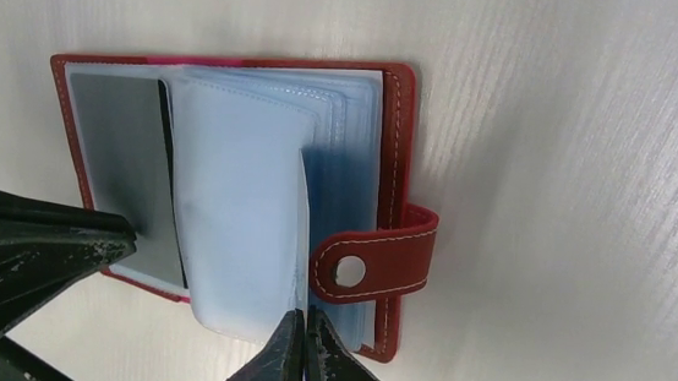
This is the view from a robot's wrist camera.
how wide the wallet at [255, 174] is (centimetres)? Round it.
10
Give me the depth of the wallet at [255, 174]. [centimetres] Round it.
16
